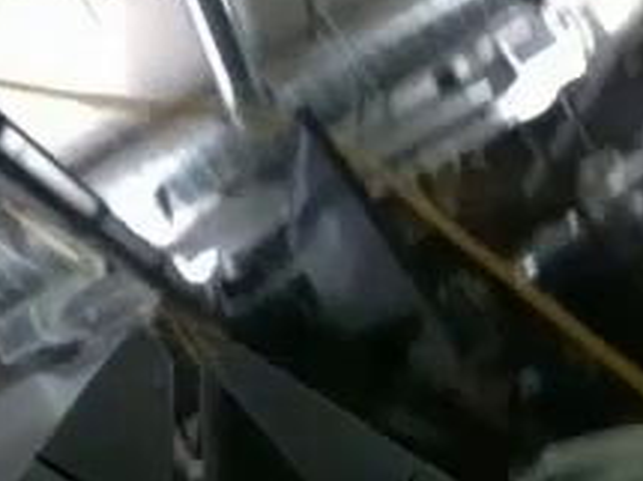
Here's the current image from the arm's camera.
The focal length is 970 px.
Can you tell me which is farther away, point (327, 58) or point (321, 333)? Point (327, 58).
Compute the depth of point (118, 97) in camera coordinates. 412 cm.
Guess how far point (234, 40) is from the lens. 435 cm.
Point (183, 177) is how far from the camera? 490 cm.
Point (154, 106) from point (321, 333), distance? 393 cm.
